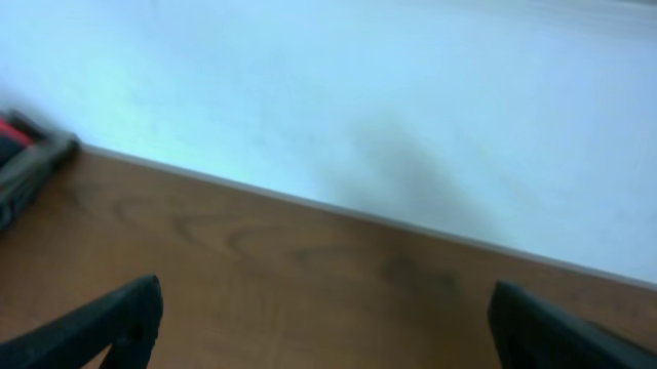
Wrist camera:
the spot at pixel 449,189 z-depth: 47.9 cm
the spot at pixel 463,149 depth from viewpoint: 42.1 cm
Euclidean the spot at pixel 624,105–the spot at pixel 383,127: 24.7 cm
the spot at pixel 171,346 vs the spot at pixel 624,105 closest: The spot at pixel 624,105
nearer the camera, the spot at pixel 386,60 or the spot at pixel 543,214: The spot at pixel 386,60
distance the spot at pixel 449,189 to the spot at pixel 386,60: 21.5 cm
